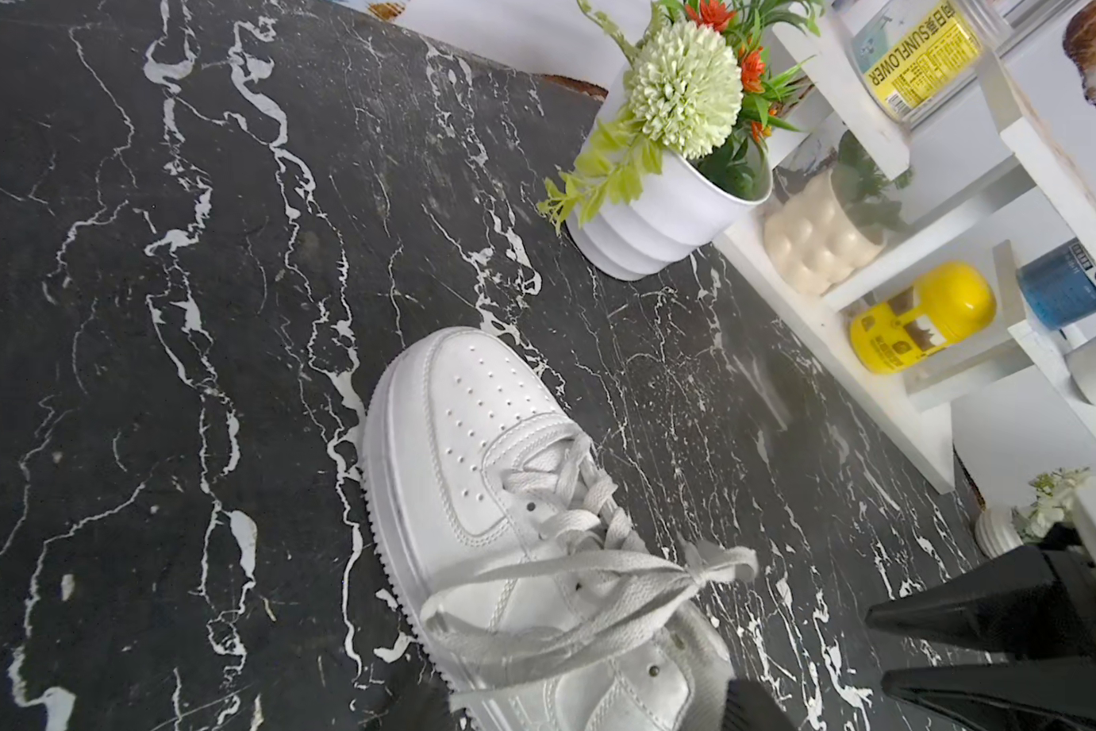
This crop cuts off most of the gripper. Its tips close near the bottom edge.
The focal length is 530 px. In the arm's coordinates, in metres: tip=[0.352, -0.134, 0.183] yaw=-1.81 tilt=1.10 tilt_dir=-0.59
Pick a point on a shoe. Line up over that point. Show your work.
Shoe: pixel (563, 635)
Going straight down, the gripper lands at: (356, 725)
Gap right in the picture ≈ 0.049 m
Gap up in the picture ≈ 0.026 m
Picture right, in the arm's axes = (cos(yaw), sin(yaw)) = (cos(-1.81), sin(-1.81)) = (-0.237, -0.972)
Picture up, in the arm's axes = (-sin(yaw), cos(yaw)) = (0.972, -0.237)
Move = gap right × picture right + gap up × picture up = 0.049 × (-0.237, -0.972) + 0.026 × (0.972, -0.237) = (0.014, -0.054) m
Goal = tip + move = (0.352, -0.134) + (0.014, -0.054) = (0.366, -0.188) m
Length of the move = √(0.014² + (-0.054)²) = 0.056 m
Lined up before moving (within 0.02 m)? 0.056 ≥ 0.02, so no
